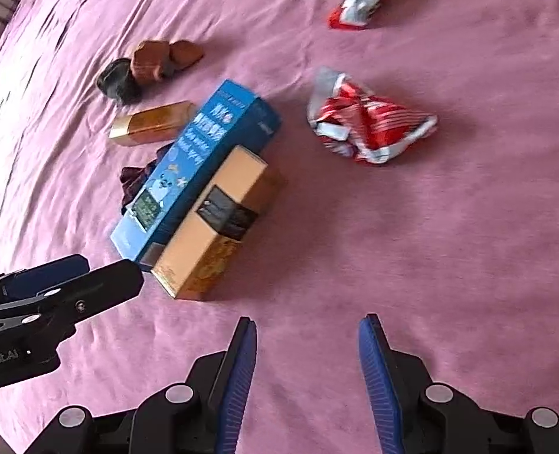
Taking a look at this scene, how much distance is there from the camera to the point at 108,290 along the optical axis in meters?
0.148

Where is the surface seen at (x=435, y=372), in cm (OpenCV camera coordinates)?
(10.2, 9.6, 20.8)

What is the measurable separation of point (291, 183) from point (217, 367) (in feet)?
0.674

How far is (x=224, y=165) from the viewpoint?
0.895 ft

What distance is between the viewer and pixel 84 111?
46.9 centimetres

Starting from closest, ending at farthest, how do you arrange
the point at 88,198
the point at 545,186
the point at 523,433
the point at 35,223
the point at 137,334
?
the point at 523,433 → the point at 545,186 → the point at 137,334 → the point at 88,198 → the point at 35,223

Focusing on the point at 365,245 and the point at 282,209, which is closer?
the point at 365,245

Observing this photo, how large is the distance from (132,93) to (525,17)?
0.426 meters

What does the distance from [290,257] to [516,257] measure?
0.535 feet

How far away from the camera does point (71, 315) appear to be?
12.9cm

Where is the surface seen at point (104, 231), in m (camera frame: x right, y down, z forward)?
(-0.200, 0.004, 0.380)

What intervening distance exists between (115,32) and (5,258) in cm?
42.8

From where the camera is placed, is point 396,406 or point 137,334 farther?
point 137,334

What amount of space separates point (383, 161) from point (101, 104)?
1.339ft

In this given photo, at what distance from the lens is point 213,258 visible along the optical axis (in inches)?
10.86

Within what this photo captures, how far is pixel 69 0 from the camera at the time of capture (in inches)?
27.47

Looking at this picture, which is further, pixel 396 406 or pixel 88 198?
pixel 88 198

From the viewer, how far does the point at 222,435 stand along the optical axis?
73 millimetres

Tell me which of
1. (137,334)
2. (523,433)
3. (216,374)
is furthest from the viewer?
(137,334)

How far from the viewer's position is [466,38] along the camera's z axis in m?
0.243

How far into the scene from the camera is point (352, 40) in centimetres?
28.8

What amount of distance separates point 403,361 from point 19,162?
73.2cm

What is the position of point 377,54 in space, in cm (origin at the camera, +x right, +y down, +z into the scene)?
(8.1, -14.7, 27.5)
